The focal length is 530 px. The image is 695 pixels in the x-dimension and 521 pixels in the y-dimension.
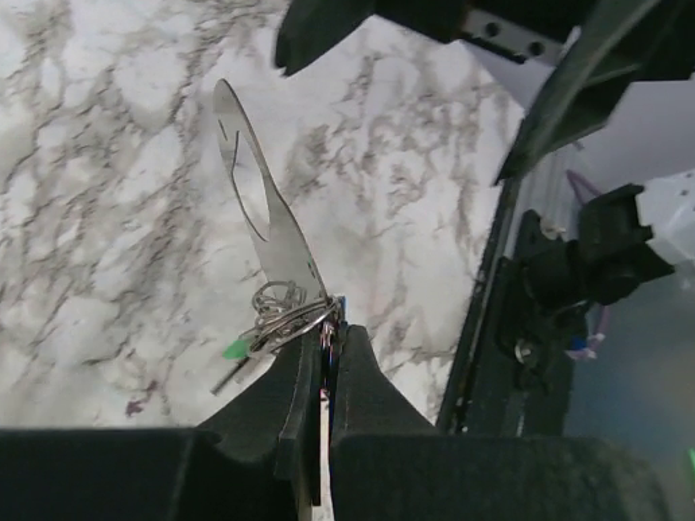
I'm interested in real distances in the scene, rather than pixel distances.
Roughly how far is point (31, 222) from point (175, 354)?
4.43 inches

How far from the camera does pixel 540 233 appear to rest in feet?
2.017

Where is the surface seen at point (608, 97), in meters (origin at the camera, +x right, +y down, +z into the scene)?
(0.100, -0.062, 0.200)

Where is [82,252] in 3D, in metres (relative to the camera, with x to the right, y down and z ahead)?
(-0.158, -0.005, 0.317)

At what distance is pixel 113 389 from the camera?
0.299m

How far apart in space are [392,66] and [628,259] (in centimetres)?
31.1

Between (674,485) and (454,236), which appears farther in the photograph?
(674,485)

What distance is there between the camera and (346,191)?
464 millimetres

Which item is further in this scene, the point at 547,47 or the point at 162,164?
the point at 162,164

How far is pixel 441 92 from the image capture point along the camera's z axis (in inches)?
24.21

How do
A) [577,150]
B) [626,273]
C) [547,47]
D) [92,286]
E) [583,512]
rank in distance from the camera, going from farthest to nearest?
[577,150] > [626,273] > [92,286] > [547,47] > [583,512]

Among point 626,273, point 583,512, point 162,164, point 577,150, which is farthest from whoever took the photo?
point 577,150

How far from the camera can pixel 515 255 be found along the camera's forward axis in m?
0.573

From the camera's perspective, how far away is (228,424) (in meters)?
0.079

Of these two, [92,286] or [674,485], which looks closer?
[92,286]

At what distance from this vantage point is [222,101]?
38.8 centimetres

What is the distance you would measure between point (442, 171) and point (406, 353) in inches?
8.49

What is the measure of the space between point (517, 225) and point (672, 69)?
1.075 feet

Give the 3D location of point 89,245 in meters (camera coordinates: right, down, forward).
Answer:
(-0.156, -0.009, 0.320)

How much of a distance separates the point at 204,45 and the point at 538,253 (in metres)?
0.404

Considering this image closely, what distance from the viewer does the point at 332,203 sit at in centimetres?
44.8

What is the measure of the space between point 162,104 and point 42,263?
5.87 inches

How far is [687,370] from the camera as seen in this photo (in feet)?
2.398
